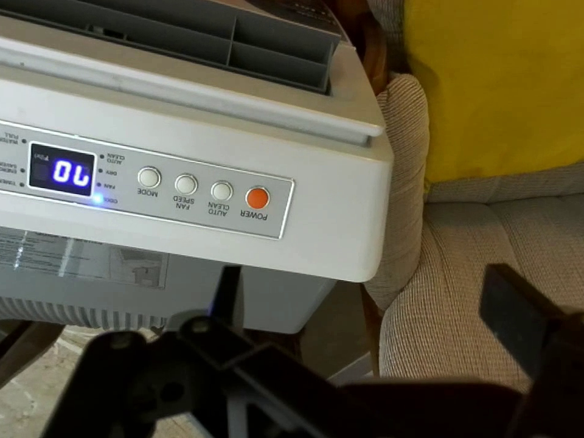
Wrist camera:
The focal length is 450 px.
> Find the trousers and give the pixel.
not in view
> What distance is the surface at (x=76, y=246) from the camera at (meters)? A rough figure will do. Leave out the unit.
0.36
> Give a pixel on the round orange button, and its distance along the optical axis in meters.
(x=258, y=198), 0.33 m
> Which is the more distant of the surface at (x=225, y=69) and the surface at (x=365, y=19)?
surface at (x=365, y=19)
